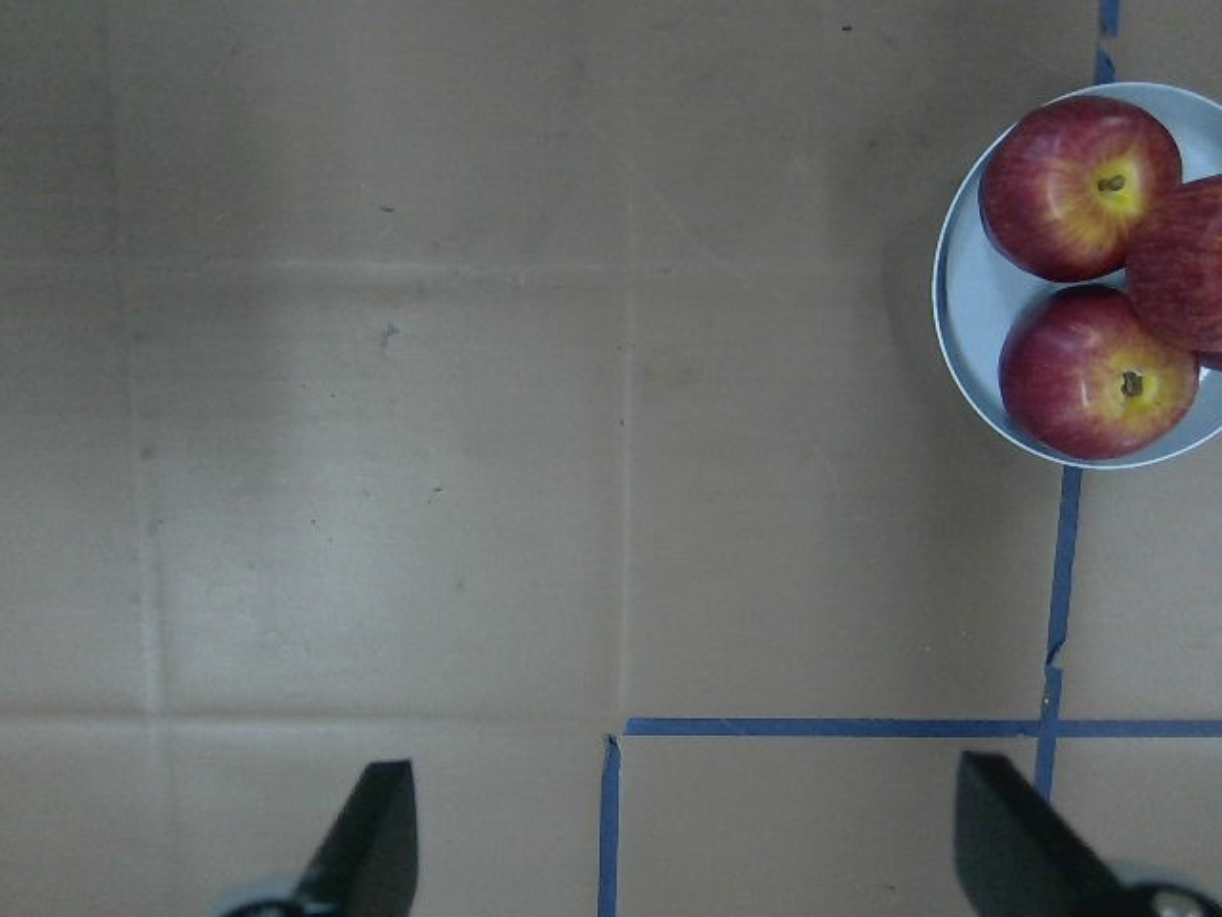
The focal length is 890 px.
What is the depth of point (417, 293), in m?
0.438
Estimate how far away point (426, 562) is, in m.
0.457
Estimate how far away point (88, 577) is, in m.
0.453
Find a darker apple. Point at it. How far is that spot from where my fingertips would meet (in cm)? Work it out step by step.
Where the fingertips would meet: pixel (680, 780), depth ≈ 16.0 cm
Darker apple: pixel (1083, 167), depth ≈ 36.6 cm
Ahead = object depth - fingertip depth = 36.6 - 16.0 = 20.6 cm
Right of the fingertips ≈ 18.2 cm
Down from the fingertips ≈ -18.0 cm
Distance = √(ahead² + right² + down²) = √(20.6² + 18.2² + (-18.0)²) = 32.9 cm
